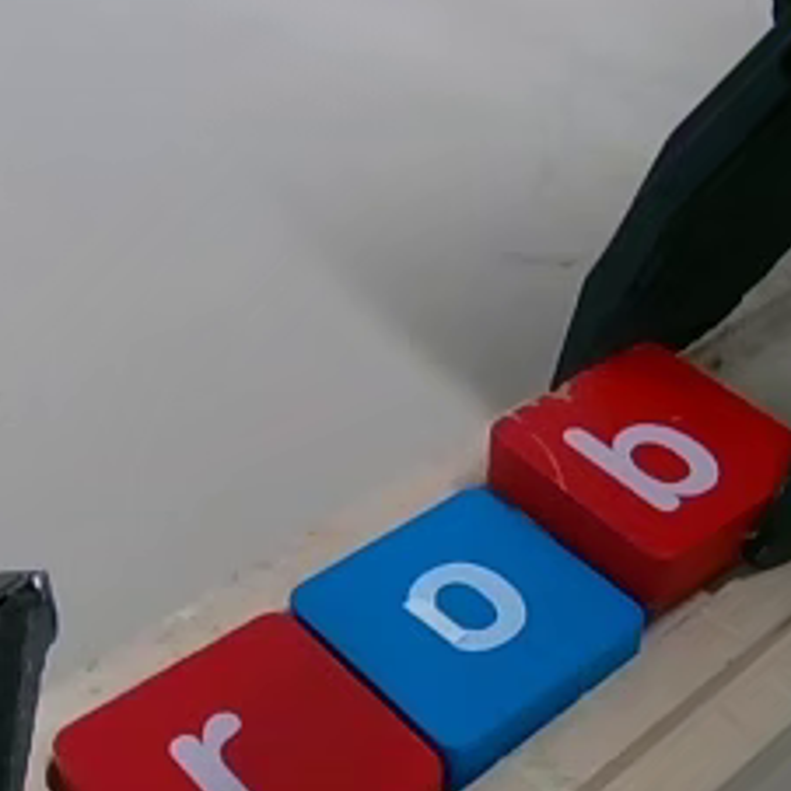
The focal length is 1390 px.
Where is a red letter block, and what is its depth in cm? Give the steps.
Location: (638, 463)
Edge pixels: (554, 392), (745, 540)
Apparent span = √((745 - 554)² + (540 - 392)²) = 242 px
Real span ≈ 3.2 cm
Distance from the camera = focal length · real span / apparent span = 1390 · 3.2 / 242 = 18.4 cm
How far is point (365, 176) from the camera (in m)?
0.254
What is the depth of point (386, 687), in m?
0.153
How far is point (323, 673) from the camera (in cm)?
15.5
